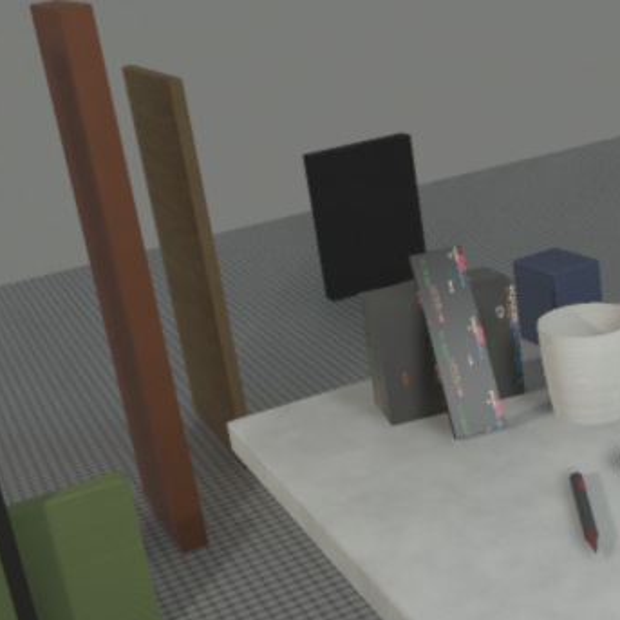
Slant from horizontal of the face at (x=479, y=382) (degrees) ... 63 deg
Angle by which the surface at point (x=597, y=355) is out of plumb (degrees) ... 2 deg
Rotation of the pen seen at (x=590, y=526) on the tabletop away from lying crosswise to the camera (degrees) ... 85 deg
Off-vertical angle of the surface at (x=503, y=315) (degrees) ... 0 deg
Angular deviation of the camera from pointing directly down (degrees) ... 72 deg
